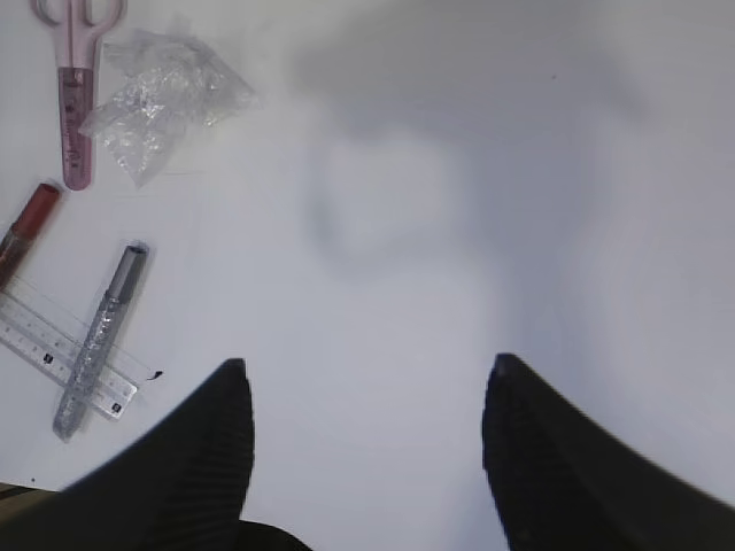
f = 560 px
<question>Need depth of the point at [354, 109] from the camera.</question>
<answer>about 313 mm</answer>
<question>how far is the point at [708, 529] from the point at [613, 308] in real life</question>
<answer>about 269 mm</answer>
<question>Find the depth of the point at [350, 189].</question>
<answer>about 319 mm</answer>
